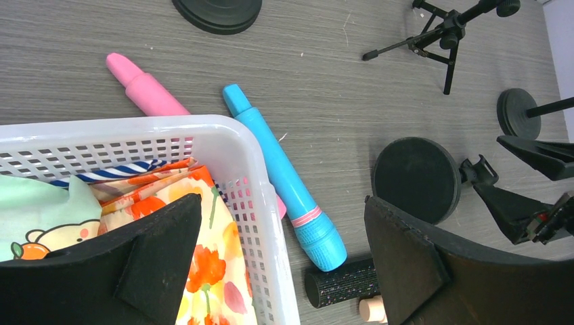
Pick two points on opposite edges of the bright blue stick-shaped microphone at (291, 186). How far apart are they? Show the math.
Actual span ≈ 23.0 cm
Edge pixels: (236, 84), (335, 267)
Span in pixels = √((335 - 236)² + (267 - 84)²) = 208 px
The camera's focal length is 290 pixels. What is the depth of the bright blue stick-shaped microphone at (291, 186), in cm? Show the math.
Distance = focal length × actual span / span in pixels = 290 × 23.0 / 208 = 32.1 cm
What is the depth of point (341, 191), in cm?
38.4
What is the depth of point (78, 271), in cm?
6.1
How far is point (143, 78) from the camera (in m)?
0.28
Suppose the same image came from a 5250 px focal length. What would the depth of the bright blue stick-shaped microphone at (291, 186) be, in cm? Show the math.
Distance = focal length × actual span / span in pixels = 5250 × 23.0 / 208 = 580.5 cm
